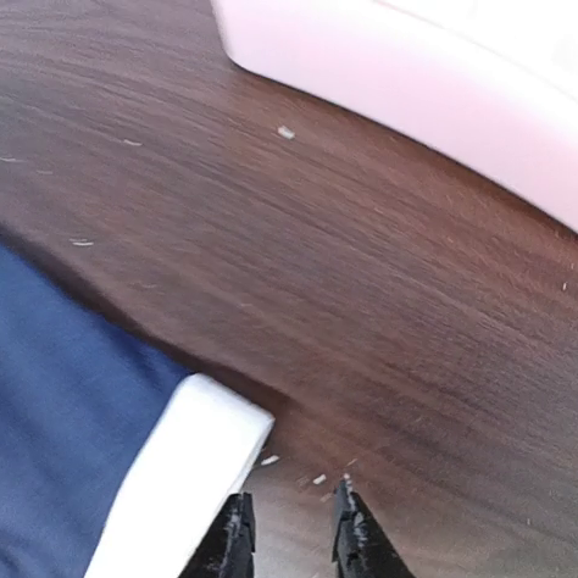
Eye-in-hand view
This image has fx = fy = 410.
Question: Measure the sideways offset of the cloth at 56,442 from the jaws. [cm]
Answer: 9.6cm left.

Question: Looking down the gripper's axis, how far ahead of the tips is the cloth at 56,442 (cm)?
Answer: 4.4cm.

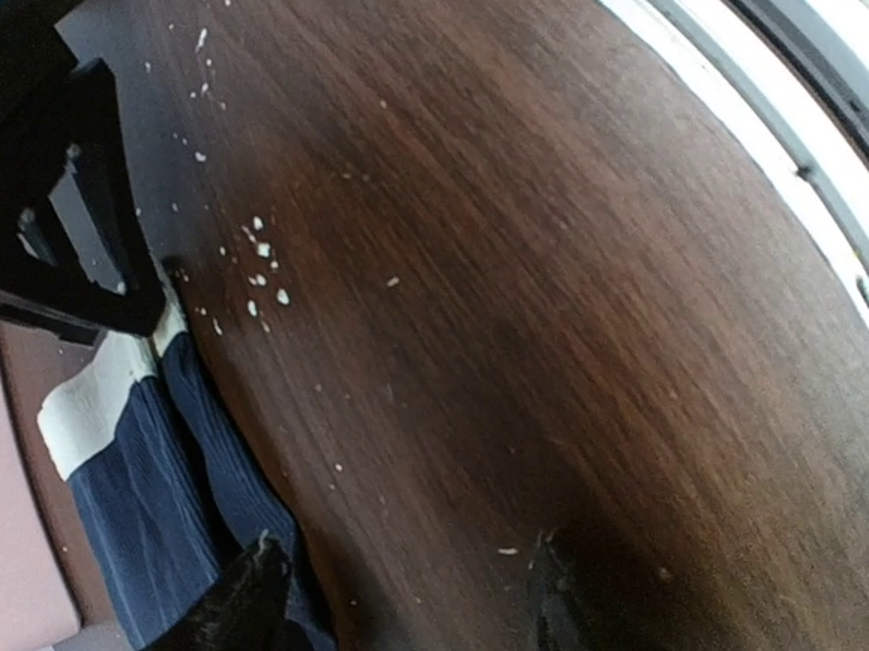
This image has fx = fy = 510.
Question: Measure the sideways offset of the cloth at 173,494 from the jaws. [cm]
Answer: 7.9cm left.

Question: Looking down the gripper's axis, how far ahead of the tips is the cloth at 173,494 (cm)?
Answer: 4.8cm.

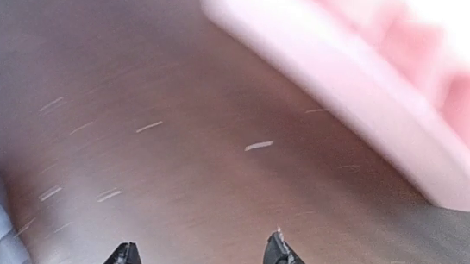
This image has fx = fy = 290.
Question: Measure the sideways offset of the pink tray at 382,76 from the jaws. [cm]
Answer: 10.0cm right.

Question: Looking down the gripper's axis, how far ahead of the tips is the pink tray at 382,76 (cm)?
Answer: 7.1cm.

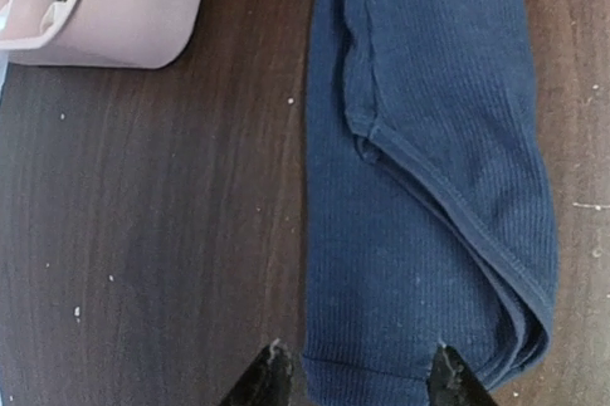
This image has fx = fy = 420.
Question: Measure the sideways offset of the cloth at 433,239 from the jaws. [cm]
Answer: 2.8cm right.

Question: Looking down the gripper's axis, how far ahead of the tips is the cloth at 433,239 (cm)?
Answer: 6.2cm.

